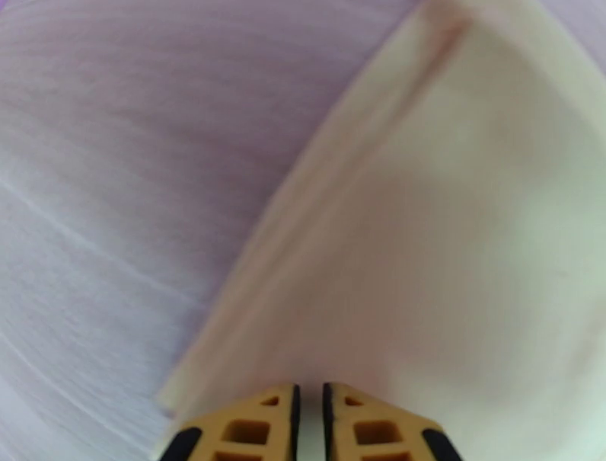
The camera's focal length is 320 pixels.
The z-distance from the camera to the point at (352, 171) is 10.6 centimeters.
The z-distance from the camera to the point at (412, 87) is 10.5 centimeters.
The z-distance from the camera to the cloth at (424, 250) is 10.5 centimeters.
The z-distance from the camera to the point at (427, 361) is 10.6 centimeters.
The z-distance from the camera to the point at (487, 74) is 10.3 centimeters.
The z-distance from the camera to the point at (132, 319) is 11.1 centimeters.
